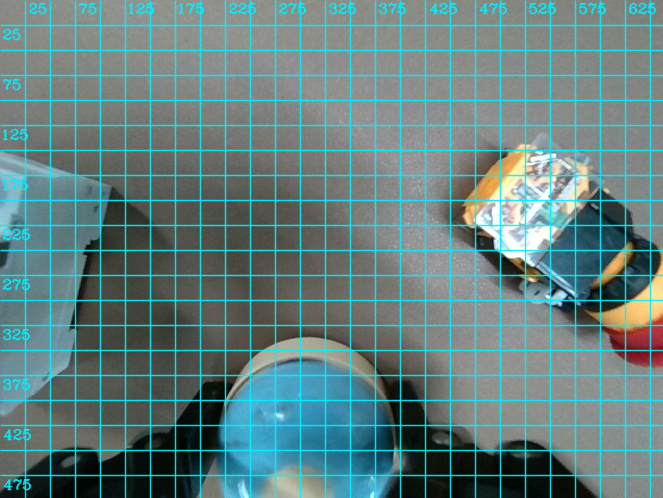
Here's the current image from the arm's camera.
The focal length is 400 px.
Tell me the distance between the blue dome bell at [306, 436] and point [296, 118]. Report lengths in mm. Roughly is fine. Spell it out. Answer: one hundred two millimetres
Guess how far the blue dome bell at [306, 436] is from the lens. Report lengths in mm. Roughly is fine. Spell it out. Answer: one hundred fourteen millimetres
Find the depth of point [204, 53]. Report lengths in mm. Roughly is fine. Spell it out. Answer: one hundred thirty-six millimetres
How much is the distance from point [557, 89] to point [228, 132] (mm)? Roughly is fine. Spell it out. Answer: one hundred fifteen millimetres
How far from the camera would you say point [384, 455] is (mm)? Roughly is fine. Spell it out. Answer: one hundred twenty-two millimetres
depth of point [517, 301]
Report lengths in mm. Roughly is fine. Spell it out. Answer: one hundred forty-seven millimetres
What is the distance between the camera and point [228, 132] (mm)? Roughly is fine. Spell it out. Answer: one hundred thirty-nine millimetres
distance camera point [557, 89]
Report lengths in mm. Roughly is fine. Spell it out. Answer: one hundred thirty-seven millimetres
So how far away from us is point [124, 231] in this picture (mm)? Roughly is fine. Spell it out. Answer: one hundred forty-four millimetres
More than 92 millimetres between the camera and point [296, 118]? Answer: yes
